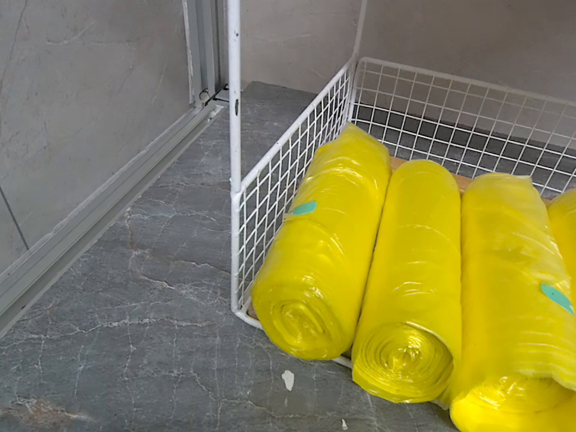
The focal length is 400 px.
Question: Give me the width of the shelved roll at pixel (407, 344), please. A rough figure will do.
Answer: 0.04 meters

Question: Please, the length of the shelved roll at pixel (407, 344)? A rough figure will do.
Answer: 0.14 meters

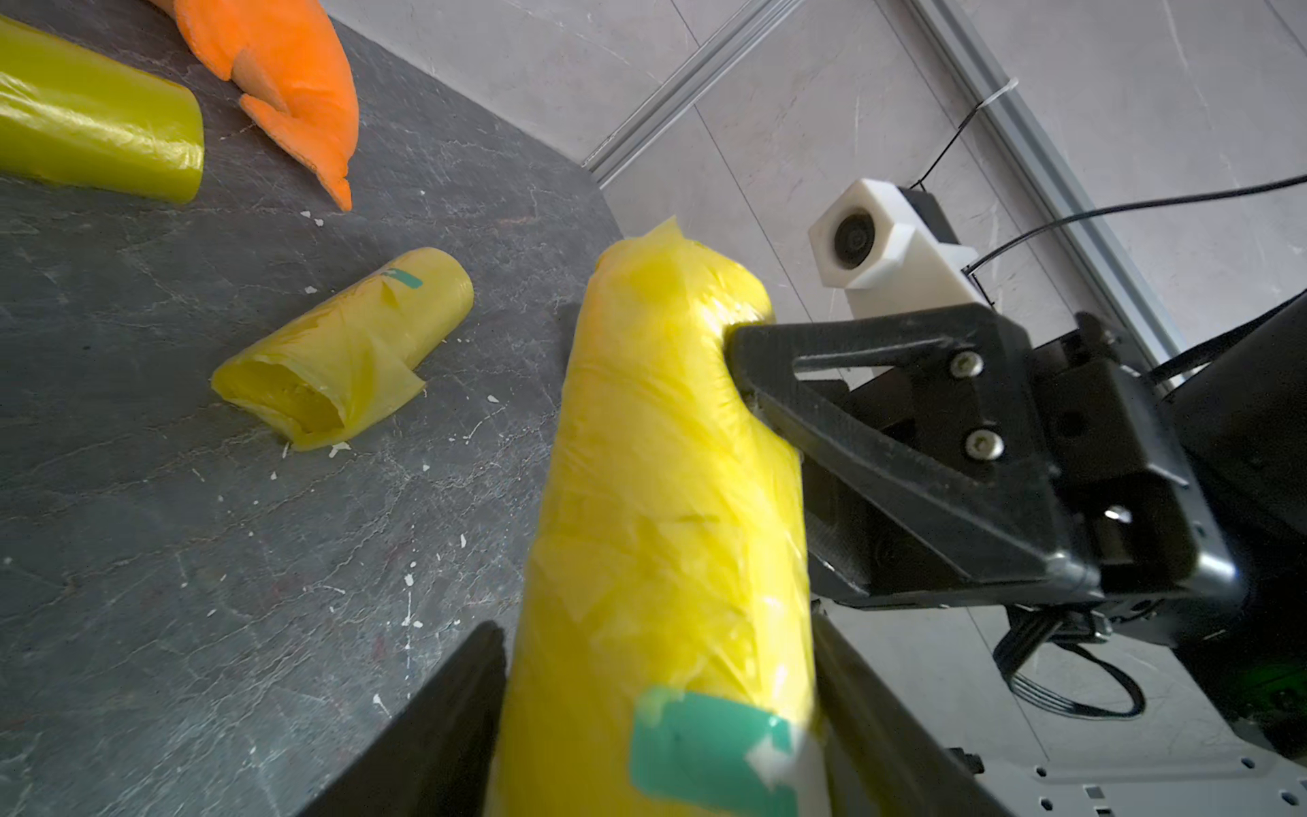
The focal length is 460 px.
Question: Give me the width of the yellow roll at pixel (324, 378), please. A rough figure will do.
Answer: 0.06 meters

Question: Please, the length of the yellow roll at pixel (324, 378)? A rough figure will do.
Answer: 0.13 meters

